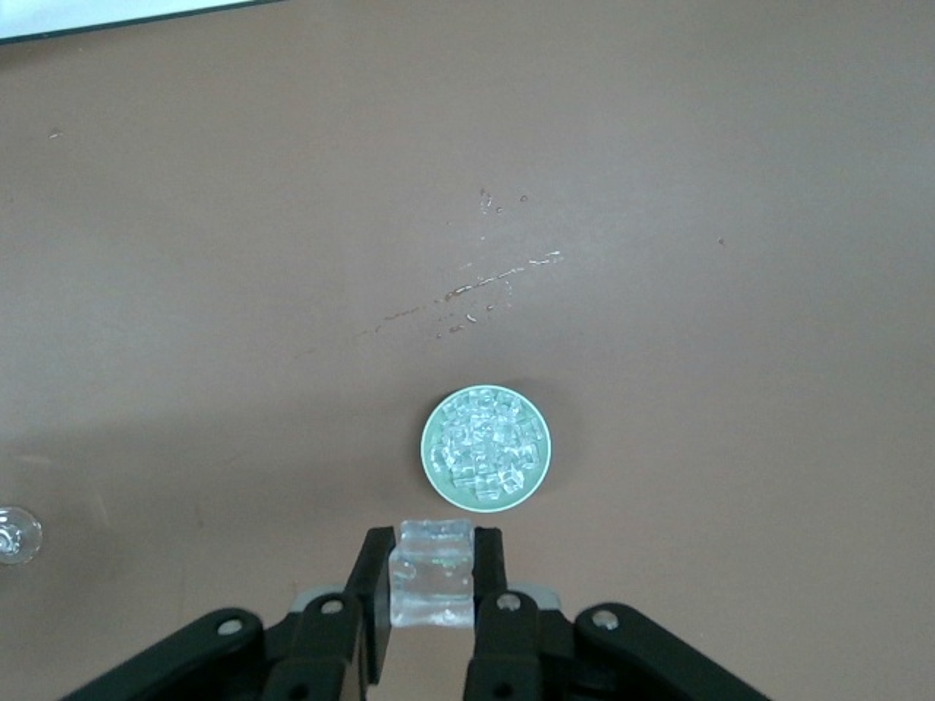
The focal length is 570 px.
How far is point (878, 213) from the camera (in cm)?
61.5
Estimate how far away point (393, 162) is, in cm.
61.1
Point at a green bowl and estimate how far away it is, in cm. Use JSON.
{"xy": [531, 431], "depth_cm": 60.1}
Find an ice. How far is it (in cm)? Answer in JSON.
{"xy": [433, 555], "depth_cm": 14.9}
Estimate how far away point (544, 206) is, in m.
0.615
